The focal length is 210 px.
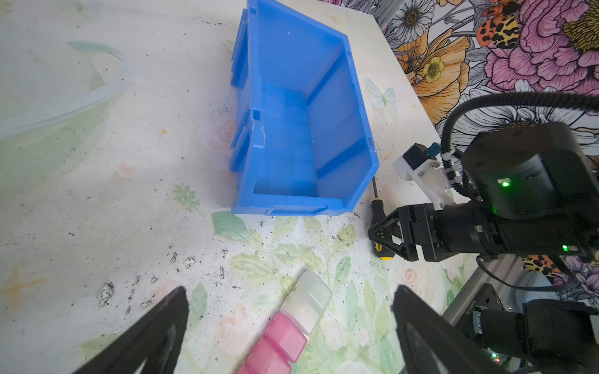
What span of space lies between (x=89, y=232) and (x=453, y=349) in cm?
27.1

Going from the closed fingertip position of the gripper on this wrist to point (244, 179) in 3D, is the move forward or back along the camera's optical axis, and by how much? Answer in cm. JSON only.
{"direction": "forward", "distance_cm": 9.8}

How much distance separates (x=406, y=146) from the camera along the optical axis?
1.539ft

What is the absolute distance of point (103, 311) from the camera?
0.181 m

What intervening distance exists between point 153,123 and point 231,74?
0.128 m

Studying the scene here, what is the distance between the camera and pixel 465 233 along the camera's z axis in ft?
0.768

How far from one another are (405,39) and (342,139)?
63.8cm

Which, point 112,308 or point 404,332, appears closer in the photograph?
point 404,332

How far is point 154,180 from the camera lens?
0.756 feet

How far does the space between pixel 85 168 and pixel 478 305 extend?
0.614 metres

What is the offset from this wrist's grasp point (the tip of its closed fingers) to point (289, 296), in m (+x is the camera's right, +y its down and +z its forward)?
(-0.007, 0.076, 0.153)

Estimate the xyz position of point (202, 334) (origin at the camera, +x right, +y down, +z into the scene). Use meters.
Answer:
(-0.090, 0.140, 0.205)

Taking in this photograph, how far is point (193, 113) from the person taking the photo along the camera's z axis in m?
0.276

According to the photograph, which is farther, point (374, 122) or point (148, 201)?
point (374, 122)

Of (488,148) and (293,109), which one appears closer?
(488,148)

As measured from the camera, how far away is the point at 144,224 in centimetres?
21.3

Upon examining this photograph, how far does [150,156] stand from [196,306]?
160 mm

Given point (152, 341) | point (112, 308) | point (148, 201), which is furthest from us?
point (148, 201)

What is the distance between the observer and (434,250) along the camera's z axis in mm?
252

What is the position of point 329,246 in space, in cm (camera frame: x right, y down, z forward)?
(4.9, 8.6, 29.8)

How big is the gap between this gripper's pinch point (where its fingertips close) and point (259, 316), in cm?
16.7

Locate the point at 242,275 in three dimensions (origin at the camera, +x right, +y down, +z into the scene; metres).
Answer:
(-0.059, 0.098, 0.238)

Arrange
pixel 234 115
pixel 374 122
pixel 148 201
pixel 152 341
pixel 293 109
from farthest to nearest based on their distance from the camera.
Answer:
1. pixel 374 122
2. pixel 293 109
3. pixel 234 115
4. pixel 148 201
5. pixel 152 341

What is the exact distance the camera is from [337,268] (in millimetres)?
293

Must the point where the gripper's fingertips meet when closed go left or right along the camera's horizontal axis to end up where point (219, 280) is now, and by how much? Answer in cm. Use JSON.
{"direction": "left", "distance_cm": 8.1}

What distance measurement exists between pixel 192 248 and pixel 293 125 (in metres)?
0.222

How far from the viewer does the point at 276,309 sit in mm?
241
